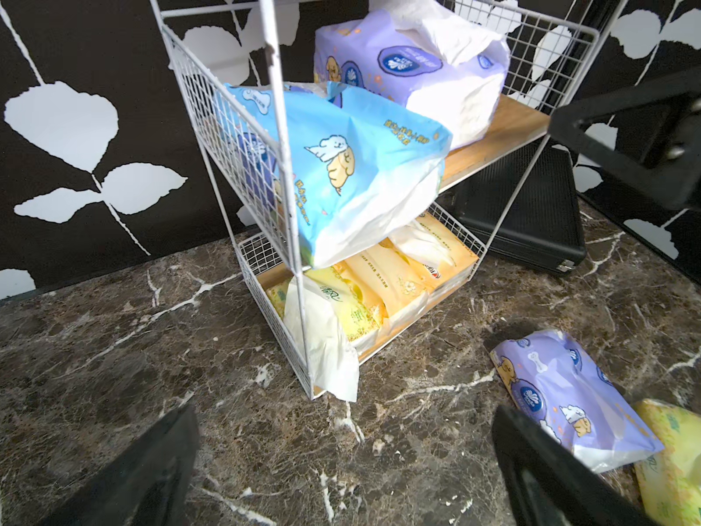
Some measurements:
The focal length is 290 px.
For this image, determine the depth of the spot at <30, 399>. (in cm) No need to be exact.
Approx. 35 centimetres.
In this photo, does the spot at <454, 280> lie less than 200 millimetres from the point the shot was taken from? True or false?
False.
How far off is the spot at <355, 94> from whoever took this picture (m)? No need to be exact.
Approx. 0.20 metres.
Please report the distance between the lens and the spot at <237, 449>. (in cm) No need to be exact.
Approx. 33 centimetres.
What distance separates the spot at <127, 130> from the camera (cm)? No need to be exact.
Approx. 37 centimetres.
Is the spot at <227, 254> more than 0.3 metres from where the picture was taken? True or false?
True.
